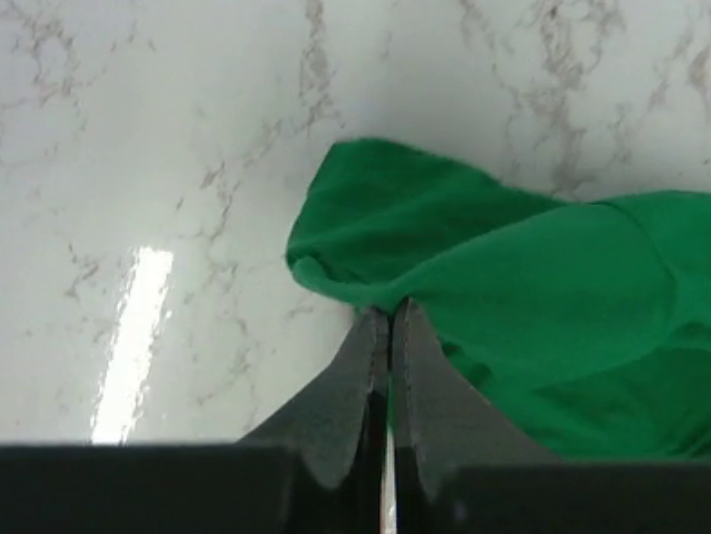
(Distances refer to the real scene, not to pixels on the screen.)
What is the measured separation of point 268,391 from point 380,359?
1.049 feet

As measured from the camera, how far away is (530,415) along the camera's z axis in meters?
0.416

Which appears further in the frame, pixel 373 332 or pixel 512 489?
pixel 373 332

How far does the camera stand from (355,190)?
386mm

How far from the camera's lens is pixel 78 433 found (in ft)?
1.337

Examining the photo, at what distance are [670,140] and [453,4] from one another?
0.563 ft

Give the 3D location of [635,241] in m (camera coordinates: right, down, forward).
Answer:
(0.156, -0.014, 0.385)

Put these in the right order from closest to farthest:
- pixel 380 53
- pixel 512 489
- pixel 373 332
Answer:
pixel 512 489
pixel 373 332
pixel 380 53

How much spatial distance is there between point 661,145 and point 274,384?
0.295m

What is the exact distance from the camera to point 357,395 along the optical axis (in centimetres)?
9.6

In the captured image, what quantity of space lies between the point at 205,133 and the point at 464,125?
0.157m

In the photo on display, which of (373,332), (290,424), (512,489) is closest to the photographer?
(512,489)

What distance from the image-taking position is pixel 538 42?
44.6cm

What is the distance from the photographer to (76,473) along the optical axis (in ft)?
0.114

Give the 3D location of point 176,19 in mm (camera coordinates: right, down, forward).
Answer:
(-104, -145, 412)

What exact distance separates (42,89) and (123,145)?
5.3 centimetres

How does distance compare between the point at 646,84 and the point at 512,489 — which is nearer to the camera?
the point at 512,489

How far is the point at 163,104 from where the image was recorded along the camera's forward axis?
41.2cm

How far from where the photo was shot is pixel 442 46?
43.6 cm

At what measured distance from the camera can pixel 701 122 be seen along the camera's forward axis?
1.519 ft

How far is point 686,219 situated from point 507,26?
0.165 meters

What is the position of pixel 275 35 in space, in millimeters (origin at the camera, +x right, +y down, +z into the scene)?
(-47, -138, 421)

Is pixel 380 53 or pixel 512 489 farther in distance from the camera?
pixel 380 53
